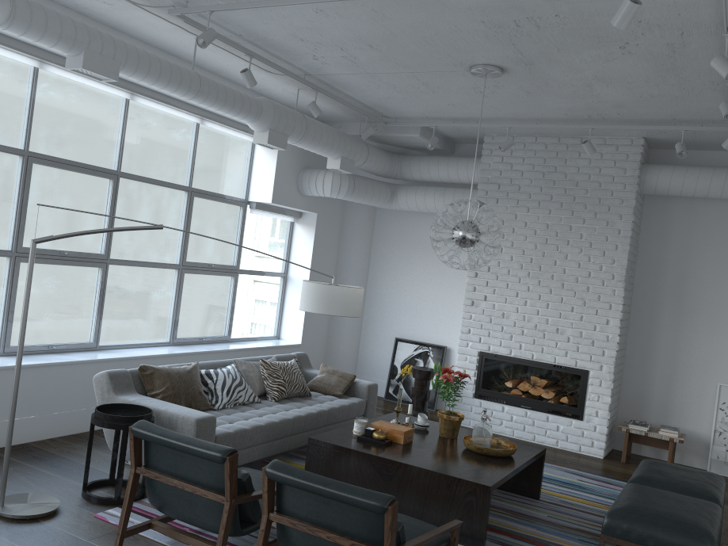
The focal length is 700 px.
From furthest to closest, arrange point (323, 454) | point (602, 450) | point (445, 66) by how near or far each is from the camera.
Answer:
point (602, 450), point (445, 66), point (323, 454)

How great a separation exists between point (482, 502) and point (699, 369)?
13.1 ft

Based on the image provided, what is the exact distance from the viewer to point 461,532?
4.30 metres

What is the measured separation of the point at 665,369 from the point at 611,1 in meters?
4.65

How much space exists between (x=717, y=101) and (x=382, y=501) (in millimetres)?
4362

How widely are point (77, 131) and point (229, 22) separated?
61.3ft

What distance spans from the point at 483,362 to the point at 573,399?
3.28 ft

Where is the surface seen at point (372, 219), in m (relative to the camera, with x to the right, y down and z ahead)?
(0.11, -0.69, 8.98)

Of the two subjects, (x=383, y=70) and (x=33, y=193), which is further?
(x=33, y=193)

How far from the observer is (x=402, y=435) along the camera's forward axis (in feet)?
16.3

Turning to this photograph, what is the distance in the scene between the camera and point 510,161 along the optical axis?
7.60 m

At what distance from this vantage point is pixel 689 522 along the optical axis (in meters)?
3.81

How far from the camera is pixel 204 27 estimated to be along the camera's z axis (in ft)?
16.3

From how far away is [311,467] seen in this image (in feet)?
15.8

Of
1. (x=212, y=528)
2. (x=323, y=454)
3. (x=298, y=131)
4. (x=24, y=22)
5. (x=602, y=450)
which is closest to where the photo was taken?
(x=212, y=528)

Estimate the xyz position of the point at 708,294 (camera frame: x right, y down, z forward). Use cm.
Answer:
(351, 22, 717)

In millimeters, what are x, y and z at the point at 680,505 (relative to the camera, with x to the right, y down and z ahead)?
(1823, 1338, 4084)

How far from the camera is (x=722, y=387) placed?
7.04 m

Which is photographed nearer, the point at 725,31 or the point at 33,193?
the point at 725,31

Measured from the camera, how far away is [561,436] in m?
7.21

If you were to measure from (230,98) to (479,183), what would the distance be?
10.3 ft

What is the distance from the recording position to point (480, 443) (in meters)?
5.07

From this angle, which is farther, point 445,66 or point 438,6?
point 445,66
